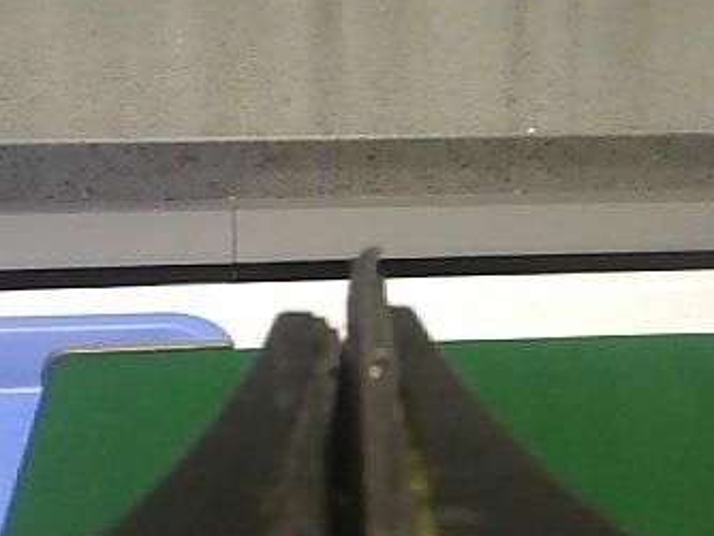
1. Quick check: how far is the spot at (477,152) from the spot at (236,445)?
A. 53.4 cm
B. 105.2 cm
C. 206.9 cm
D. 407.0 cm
A
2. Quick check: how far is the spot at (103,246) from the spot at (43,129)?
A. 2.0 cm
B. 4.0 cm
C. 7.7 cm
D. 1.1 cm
C
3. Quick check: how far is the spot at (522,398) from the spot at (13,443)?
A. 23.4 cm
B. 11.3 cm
A
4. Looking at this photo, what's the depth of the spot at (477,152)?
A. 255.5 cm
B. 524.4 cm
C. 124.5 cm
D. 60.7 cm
D
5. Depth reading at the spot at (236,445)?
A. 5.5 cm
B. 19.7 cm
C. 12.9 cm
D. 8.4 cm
D
